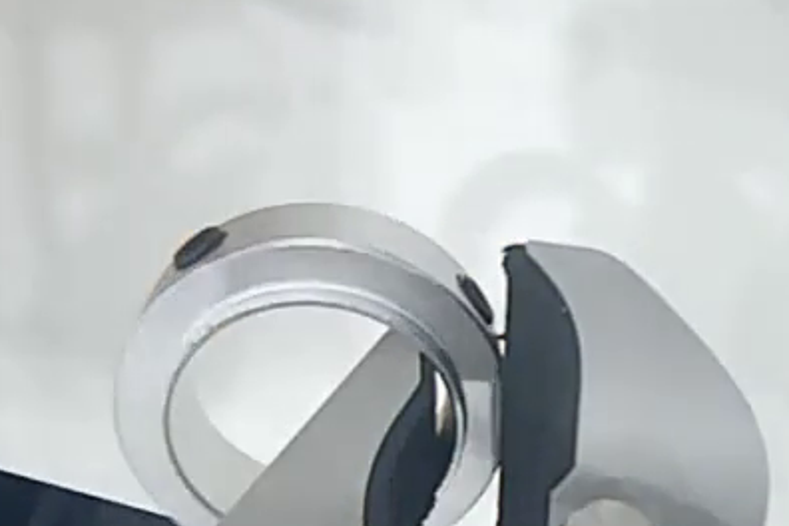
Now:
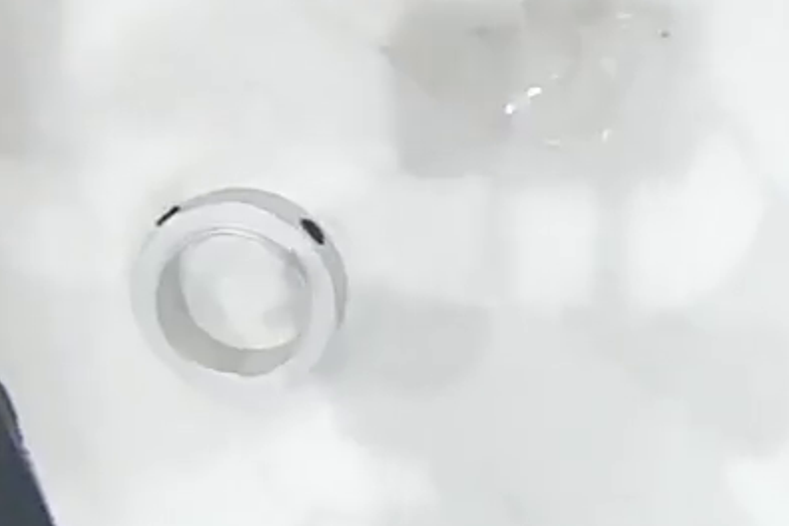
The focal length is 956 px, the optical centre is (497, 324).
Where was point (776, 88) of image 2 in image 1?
out of view
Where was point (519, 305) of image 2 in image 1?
out of view
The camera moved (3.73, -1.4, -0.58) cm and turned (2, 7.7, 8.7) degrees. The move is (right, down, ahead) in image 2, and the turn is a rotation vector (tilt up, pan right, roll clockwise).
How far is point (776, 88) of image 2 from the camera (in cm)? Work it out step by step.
In image 1: out of view, so can't triangulate
Depth ≈ 21.2 cm
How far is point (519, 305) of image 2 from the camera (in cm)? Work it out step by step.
In image 1: out of view, so can't triangulate
Depth ≈ 23.3 cm
